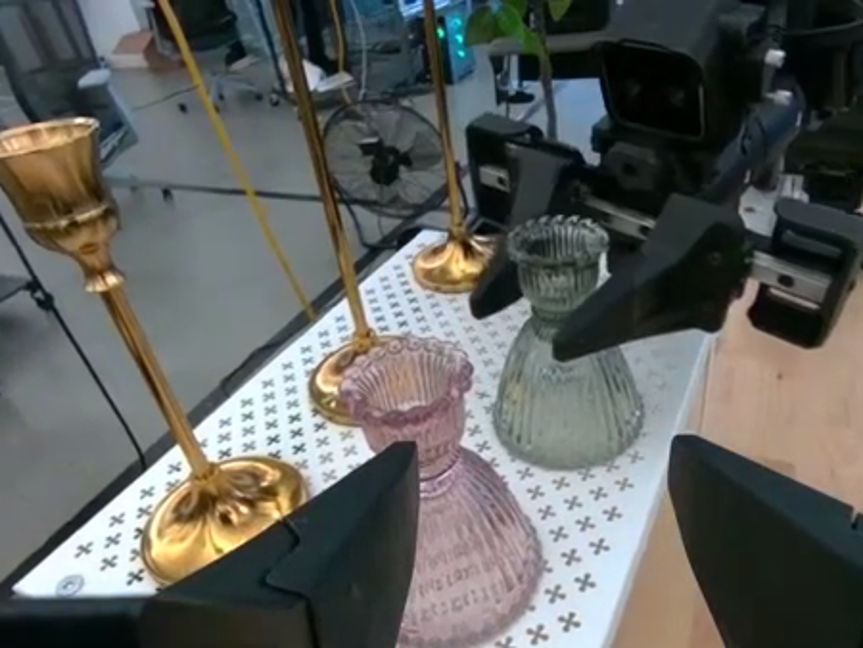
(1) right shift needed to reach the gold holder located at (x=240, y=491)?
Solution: no
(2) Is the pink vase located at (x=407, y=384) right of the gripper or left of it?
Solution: left
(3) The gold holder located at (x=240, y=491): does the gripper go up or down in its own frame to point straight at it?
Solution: down
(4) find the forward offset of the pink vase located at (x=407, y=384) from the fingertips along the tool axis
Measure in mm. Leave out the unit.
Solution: 68
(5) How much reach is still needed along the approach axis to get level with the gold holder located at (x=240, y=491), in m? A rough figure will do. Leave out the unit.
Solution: 0.11
